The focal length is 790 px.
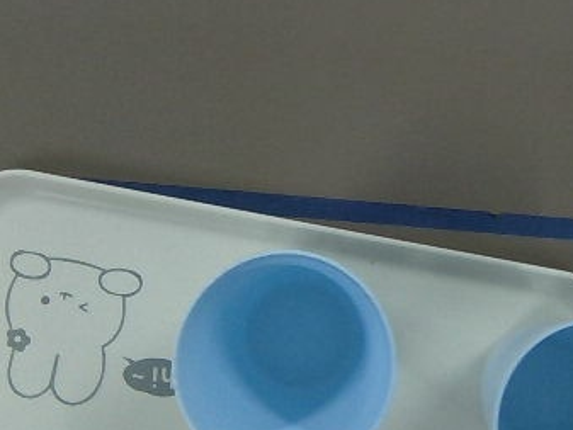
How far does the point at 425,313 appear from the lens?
0.352 metres

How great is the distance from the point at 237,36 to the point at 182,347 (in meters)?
0.157

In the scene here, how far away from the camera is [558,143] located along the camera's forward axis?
35.3cm

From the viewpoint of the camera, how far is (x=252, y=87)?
1.200ft

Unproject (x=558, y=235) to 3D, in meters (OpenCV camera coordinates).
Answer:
(0.123, 0.009, 0.352)

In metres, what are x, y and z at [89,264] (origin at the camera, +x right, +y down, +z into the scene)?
(-0.088, 0.022, 0.365)

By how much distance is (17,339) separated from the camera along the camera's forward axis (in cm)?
36.6

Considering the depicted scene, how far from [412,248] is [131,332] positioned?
0.130m

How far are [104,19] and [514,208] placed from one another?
0.685 ft

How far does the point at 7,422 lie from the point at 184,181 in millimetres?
130

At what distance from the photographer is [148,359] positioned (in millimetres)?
361

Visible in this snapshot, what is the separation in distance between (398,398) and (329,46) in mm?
163

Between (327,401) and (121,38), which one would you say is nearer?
(327,401)

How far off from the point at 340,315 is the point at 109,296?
10.4cm

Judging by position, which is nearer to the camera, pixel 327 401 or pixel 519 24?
pixel 327 401

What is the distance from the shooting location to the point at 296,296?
35.6cm

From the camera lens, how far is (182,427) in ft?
1.178

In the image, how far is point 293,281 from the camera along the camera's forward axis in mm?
349

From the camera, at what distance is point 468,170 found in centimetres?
35.6

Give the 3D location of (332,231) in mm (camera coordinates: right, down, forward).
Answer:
(20, 7, 345)

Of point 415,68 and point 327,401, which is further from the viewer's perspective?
point 415,68
